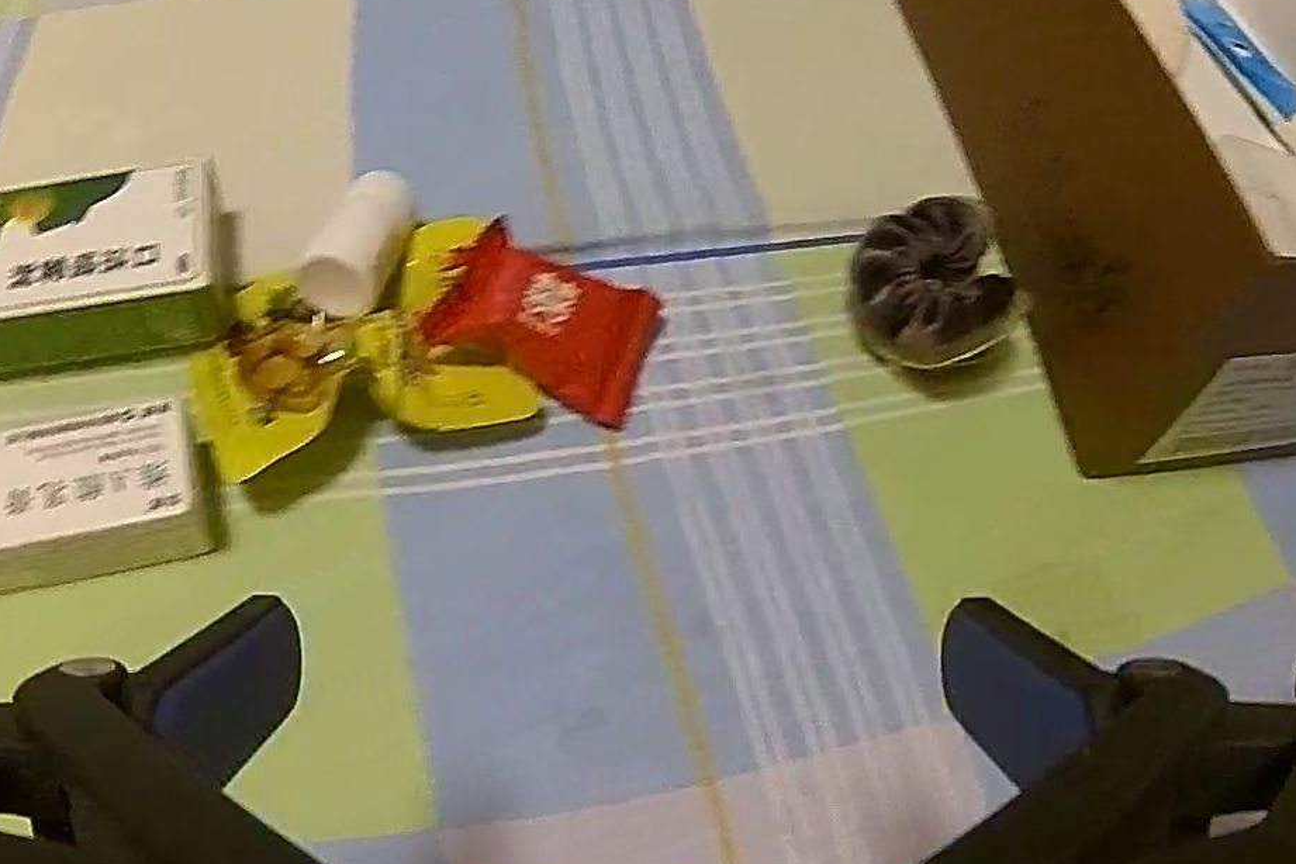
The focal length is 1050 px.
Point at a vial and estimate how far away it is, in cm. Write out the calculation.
Position in the image: (359, 244)
Opposite edges: (318, 230), (394, 266)
Span in the image = √((394 − 318)² + (266 − 230)²) = 84 px
Actual span ≈ 2.6 cm
Depth = focal length × actual span ÷ span in the image = 1050 × 2.6 ÷ 84 = 32.5 cm
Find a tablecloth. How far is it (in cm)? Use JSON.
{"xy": [507, 54], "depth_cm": 41.4}
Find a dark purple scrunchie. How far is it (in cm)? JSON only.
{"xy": [930, 286], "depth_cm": 33.2}
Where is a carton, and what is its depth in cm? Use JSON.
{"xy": [1056, 163], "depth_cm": 34.3}
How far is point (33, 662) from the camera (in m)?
0.253
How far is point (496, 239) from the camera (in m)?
0.326
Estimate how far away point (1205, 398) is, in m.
0.293
